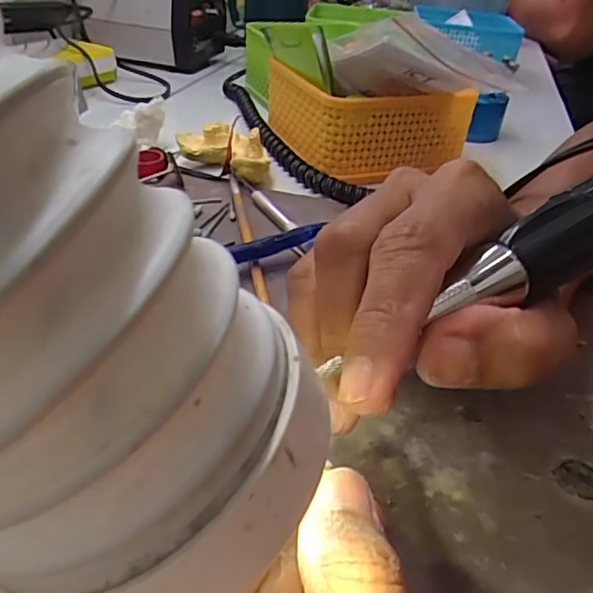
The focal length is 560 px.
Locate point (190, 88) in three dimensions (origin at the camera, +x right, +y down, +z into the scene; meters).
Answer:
(-0.114, -0.226, 0.611)

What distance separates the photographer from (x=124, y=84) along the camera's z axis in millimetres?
597

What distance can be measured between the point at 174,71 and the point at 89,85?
114mm

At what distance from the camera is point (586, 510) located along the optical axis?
200 mm

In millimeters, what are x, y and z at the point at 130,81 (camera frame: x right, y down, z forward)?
(-176, -228, 596)

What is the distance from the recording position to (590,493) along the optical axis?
20.8 cm

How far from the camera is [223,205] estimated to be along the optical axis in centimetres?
37.0

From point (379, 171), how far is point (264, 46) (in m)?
0.215

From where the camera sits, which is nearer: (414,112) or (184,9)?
(414,112)

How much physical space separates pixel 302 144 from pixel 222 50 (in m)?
0.312

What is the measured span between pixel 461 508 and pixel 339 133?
273mm

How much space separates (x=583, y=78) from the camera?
39.98 inches

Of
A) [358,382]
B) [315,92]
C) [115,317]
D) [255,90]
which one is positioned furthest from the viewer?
[255,90]

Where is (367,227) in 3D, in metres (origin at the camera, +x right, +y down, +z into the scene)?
(0.020, -0.019, 0.155)

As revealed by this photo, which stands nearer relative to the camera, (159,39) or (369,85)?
(369,85)

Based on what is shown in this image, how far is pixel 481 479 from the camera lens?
0.208 meters

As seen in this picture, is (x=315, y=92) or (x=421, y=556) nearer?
(x=421, y=556)

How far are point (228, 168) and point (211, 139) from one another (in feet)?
0.103

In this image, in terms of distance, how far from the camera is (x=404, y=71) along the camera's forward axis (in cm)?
38.0

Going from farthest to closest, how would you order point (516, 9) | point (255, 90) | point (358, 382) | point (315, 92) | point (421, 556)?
point (516, 9), point (255, 90), point (315, 92), point (421, 556), point (358, 382)

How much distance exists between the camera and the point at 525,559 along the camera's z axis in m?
0.183

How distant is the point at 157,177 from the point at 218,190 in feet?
0.140

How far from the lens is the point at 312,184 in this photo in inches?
15.95
